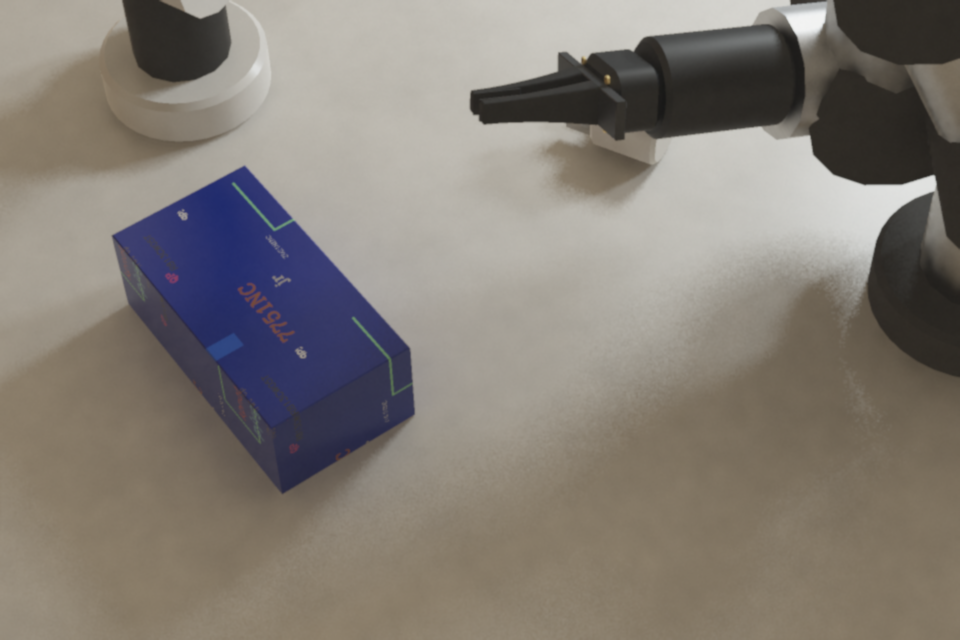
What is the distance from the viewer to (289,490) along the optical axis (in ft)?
3.743

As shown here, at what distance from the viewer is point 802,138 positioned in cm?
130.2

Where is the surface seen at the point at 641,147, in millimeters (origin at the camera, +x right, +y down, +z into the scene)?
(102, -109, 1269)

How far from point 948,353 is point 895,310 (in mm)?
39

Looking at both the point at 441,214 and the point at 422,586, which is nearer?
the point at 422,586

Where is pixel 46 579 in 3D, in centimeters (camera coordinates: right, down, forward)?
(-23.9, 14.3, 110.7)

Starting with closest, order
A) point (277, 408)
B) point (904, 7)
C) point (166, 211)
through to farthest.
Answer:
1. point (904, 7)
2. point (277, 408)
3. point (166, 211)

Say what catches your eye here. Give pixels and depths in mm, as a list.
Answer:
- box (266, 327): 1130 mm

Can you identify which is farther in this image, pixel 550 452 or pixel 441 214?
pixel 441 214

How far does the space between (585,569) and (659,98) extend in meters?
0.261

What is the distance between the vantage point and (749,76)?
1.102m

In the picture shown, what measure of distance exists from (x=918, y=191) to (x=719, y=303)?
159 millimetres

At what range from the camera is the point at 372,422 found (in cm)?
114.8

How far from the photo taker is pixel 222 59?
1.301 m

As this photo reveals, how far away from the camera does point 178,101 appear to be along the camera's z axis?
50.51 inches

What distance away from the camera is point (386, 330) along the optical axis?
3.700 feet

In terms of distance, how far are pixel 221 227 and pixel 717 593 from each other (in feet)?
1.167

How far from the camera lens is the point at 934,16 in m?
0.962
